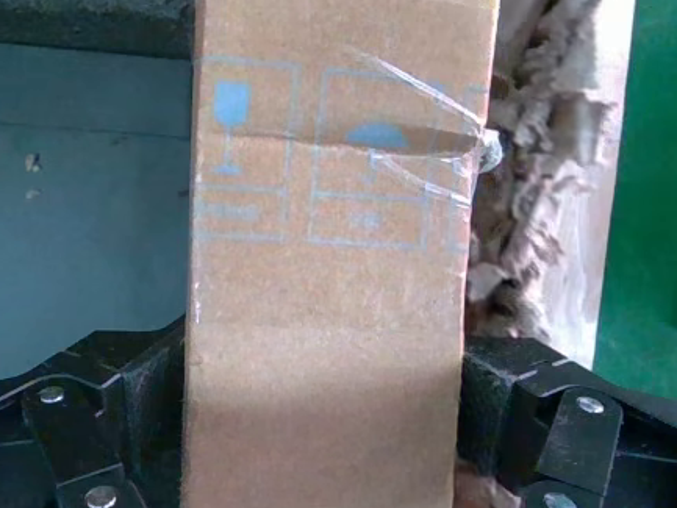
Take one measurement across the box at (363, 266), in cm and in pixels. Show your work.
True size ≈ 5.0 cm
Edges: (191, 254), (463, 273)
Size in pixels = √((463 − 191)² + (273 − 254)²) = 273 px
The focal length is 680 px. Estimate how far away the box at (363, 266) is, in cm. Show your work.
Depth = focal length × true size / size in pixels = 680 × 5.0 / 273 = 12.5 cm
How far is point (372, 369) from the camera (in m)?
0.126
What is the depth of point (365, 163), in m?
0.121
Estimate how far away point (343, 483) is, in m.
0.129
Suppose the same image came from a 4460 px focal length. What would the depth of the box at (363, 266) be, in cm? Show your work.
Depth = focal length × true size / size in pixels = 4460 × 5.0 / 273 = 81.7 cm
